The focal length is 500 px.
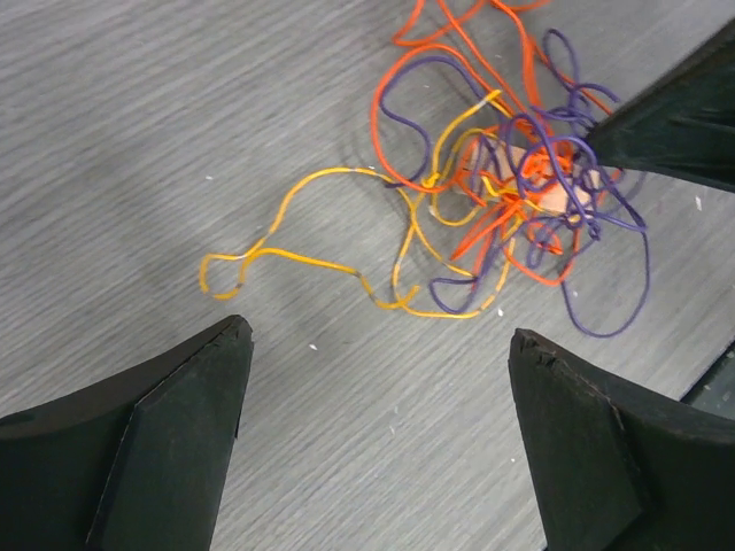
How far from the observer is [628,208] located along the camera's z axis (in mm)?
269

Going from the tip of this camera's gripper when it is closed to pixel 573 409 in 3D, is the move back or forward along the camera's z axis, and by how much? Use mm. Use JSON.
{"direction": "back", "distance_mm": 53}

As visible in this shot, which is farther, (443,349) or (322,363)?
(443,349)

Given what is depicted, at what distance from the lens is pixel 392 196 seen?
0.715 feet

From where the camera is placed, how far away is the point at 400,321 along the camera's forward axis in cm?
22.3

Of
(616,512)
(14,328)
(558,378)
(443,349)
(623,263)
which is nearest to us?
(616,512)

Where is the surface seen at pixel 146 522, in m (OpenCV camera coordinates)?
(-0.038, 0.043, 0.087)

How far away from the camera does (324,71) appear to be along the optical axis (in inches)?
8.00

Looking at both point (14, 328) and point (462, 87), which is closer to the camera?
point (14, 328)

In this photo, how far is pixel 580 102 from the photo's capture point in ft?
0.83

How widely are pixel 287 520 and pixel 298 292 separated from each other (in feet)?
0.32

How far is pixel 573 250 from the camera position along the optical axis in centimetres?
25.8

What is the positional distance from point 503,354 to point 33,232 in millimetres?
202

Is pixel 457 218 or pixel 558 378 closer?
pixel 558 378

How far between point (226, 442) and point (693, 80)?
189mm

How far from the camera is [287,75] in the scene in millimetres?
198

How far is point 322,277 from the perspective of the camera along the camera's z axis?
20.8 centimetres

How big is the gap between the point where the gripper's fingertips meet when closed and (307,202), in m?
0.08

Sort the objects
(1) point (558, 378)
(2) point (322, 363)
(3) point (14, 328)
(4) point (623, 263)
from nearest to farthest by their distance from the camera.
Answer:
(1) point (558, 378) < (3) point (14, 328) < (2) point (322, 363) < (4) point (623, 263)

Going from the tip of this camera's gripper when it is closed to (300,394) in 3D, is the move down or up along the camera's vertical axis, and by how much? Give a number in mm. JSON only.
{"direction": "down", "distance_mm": 31}

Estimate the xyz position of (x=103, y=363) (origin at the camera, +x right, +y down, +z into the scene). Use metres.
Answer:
(-0.094, 0.031, 0.180)

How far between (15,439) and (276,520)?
170 millimetres

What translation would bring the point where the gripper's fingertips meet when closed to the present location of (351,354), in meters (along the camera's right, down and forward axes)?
(-0.010, 0.015, 0.066)

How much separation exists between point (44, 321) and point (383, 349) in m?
0.13

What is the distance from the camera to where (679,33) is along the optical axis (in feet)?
0.91

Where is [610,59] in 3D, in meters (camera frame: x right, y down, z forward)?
(0.131, -0.117, 0.260)

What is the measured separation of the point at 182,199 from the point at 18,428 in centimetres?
12.8
